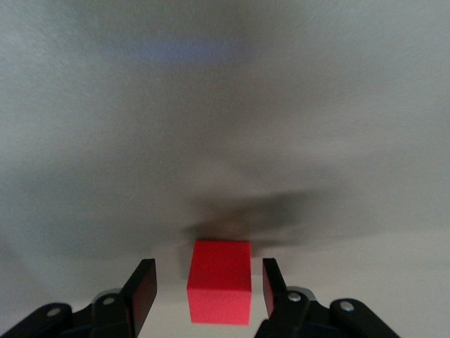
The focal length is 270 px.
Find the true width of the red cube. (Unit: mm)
~35mm
